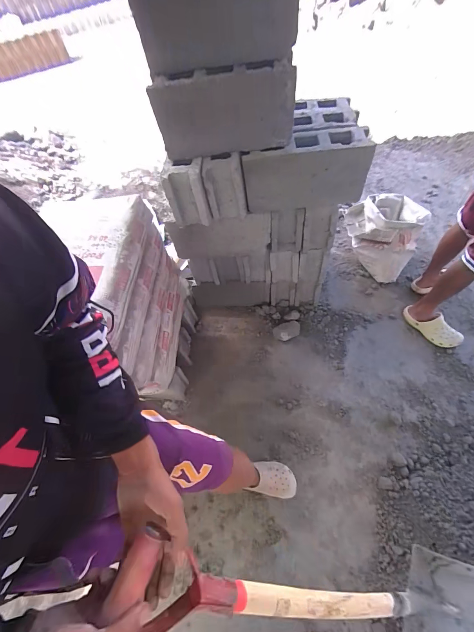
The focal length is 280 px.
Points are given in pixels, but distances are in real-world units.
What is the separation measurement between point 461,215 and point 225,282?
1.121 metres

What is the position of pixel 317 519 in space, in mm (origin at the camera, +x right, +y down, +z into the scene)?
(304, 769, 1076)

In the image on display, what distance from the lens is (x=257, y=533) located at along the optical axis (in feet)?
3.569

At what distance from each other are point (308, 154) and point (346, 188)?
0.198m

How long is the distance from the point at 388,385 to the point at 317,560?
763mm

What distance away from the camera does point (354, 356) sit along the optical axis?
1.428 meters

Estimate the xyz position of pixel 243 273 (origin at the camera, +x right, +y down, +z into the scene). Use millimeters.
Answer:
(32, -207, 1398)

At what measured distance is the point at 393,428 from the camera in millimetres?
1220

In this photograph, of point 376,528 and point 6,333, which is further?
point 376,528

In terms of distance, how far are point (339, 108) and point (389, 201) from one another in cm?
79.6

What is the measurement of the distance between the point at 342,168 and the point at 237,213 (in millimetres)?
394

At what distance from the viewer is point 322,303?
5.265 feet

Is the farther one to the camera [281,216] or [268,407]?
[268,407]

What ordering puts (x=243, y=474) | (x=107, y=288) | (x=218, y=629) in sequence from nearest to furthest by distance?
(x=243, y=474), (x=107, y=288), (x=218, y=629)

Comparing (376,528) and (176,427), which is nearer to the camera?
(176,427)

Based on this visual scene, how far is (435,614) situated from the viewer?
0.727 metres

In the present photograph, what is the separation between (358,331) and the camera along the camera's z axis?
1.499 m

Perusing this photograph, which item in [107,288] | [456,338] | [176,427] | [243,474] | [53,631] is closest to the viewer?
[53,631]

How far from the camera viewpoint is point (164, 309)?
43.67 inches

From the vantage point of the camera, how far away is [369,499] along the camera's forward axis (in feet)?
3.582

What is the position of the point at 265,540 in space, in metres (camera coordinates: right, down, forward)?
(0.107, 0.846, 1.075)

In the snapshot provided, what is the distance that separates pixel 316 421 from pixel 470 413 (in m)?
0.671

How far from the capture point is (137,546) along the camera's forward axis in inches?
13.52
